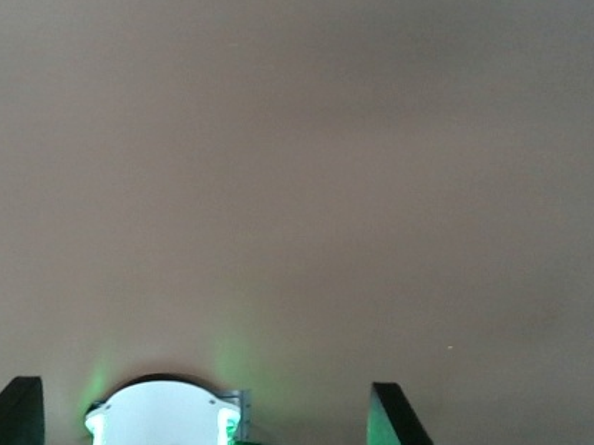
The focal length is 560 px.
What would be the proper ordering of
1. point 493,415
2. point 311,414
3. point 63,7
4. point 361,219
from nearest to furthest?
point 63,7
point 361,219
point 311,414
point 493,415

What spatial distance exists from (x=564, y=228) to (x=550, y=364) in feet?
0.78

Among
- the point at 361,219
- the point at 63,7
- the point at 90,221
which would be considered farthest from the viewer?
the point at 361,219

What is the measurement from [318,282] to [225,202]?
0.14 meters

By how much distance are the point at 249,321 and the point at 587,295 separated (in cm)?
37.3

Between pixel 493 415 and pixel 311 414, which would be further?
pixel 493 415

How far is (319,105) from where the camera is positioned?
0.44 meters

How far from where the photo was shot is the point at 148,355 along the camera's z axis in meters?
0.62

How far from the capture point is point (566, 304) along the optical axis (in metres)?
0.65

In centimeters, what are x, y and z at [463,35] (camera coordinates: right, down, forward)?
(12.2, -14.0, 42.0)

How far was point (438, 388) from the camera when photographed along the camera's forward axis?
73.1cm

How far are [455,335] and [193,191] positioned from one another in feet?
1.19

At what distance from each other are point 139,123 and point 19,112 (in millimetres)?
92

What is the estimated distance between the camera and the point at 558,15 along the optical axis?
0.42 metres

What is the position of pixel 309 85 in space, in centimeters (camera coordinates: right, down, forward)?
(0.9, -10.6, 42.7)

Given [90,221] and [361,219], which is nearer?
[90,221]

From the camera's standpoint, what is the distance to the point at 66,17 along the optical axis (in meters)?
0.36

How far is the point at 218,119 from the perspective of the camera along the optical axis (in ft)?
1.43

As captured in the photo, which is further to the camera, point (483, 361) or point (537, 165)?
point (483, 361)

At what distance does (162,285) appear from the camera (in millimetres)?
548

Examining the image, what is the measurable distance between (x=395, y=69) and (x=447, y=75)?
4.2cm

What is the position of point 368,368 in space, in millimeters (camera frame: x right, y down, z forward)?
(84, 175, 684)

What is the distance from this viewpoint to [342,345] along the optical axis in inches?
25.51
